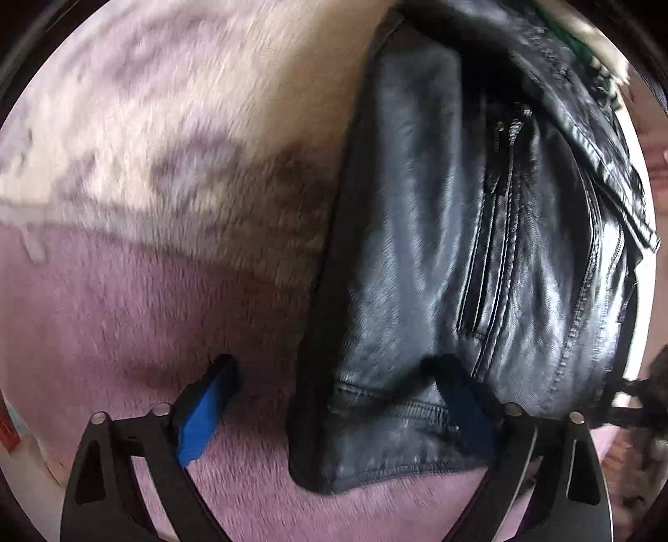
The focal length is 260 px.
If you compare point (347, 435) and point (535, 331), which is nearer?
point (347, 435)

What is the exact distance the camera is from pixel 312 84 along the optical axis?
131 millimetres

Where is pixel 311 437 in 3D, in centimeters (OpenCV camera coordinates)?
(-1.1, 7.3, 10.3)

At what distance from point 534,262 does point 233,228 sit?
0.631 ft

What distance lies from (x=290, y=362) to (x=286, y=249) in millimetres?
63

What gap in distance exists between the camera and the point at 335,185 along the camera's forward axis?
138mm

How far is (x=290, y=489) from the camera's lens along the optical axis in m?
0.14

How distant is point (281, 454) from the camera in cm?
13.9

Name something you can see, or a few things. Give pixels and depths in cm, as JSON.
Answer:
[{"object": "fluffy purple-and-white rug", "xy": [125, 292], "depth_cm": 11.8}, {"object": "black leather jacket", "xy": [459, 250], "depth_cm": 12.3}]

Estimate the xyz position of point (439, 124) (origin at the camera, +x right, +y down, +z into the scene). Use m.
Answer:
(0.059, -0.089, 0.114)

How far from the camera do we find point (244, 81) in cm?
12.3

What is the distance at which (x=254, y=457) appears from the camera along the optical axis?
13.6 centimetres

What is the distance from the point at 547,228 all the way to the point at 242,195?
0.21 metres

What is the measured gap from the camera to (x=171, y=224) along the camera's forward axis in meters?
0.12

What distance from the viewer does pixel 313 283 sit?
137 mm

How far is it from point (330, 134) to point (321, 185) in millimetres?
35
